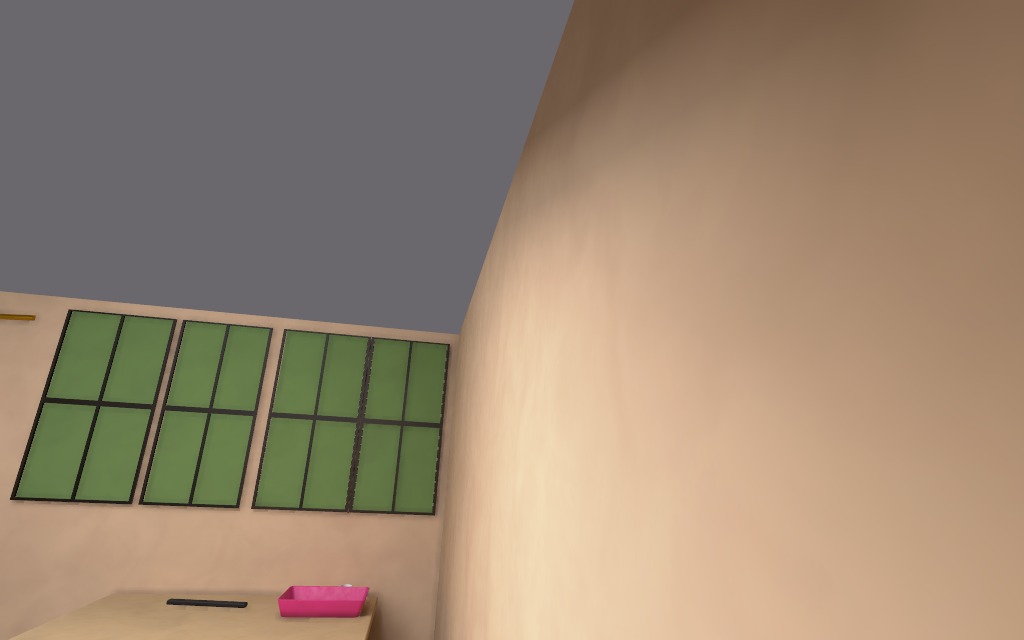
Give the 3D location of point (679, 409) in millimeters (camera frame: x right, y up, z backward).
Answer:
(177, -95, -534)

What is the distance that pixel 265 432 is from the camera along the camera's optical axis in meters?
3.992

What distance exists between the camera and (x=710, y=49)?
1.788ft

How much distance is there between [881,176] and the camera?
1.036ft

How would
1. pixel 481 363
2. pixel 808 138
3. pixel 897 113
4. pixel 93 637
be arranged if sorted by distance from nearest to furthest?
pixel 897 113, pixel 808 138, pixel 481 363, pixel 93 637

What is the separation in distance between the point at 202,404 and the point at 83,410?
0.820 meters

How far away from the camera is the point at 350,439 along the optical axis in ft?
13.471

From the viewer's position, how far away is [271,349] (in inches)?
165.10

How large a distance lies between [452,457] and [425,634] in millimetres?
1382

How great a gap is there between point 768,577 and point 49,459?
4955 mm

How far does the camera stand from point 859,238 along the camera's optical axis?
32.8cm

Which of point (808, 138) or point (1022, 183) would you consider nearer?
point (1022, 183)

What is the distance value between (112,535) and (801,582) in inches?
186.60

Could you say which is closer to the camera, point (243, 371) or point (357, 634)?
point (357, 634)

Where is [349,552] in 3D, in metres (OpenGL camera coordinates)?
(-1.259, -1.801, -3.903)

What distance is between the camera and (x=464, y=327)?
392.5 centimetres

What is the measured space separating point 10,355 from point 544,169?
183.69 inches

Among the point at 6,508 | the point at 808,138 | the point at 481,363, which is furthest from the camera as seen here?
the point at 6,508

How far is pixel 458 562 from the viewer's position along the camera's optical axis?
2609mm

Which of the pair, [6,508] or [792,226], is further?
[6,508]

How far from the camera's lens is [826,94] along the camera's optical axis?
1.211 ft

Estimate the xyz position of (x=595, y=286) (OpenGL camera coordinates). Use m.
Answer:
(0.141, 0.057, -0.851)

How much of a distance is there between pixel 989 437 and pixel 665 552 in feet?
1.161
